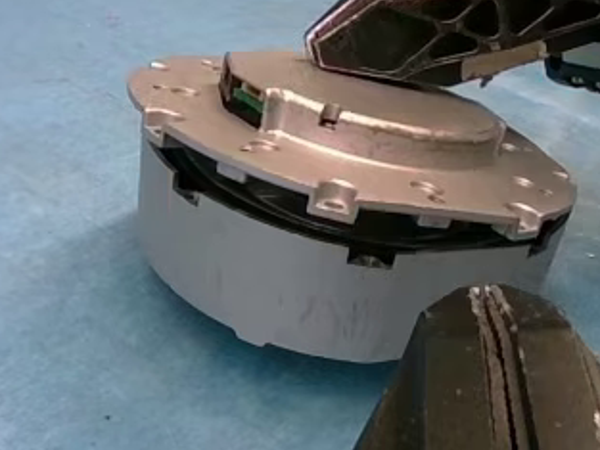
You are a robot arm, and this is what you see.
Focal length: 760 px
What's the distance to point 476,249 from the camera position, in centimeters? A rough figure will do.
13cm from the camera.
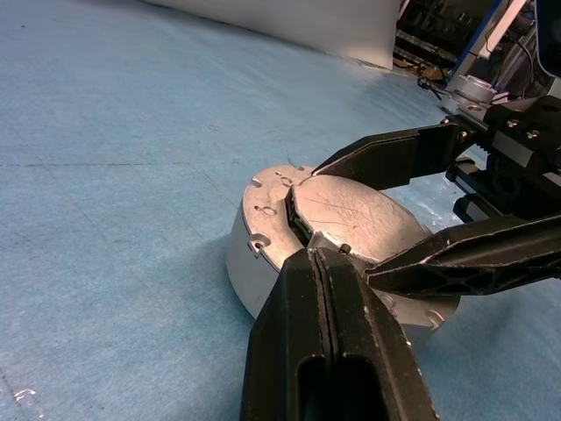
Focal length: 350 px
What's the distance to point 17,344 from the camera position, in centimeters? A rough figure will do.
9cm from the camera.
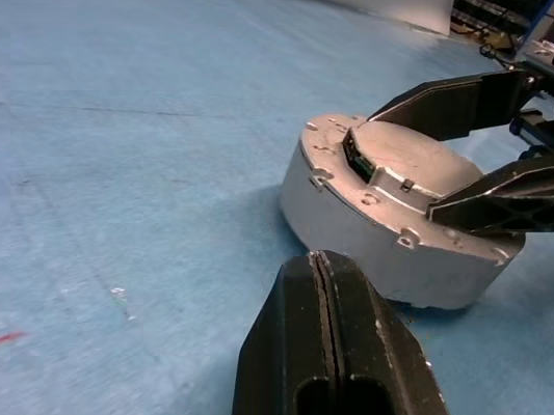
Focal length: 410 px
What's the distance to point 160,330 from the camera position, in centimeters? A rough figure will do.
11cm from the camera.
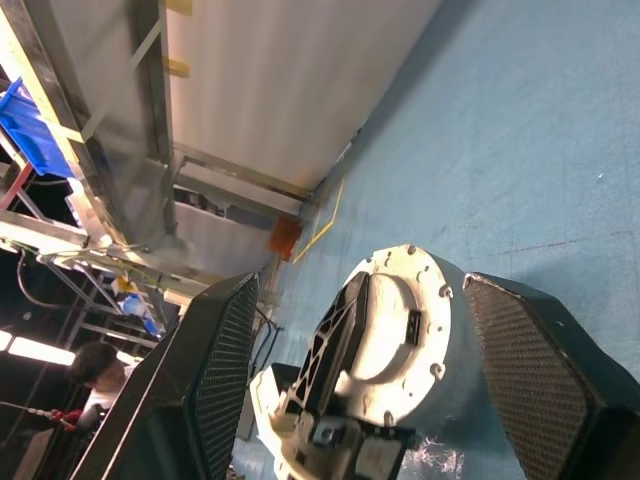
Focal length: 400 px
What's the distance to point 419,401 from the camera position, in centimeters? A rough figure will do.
16cm from the camera.
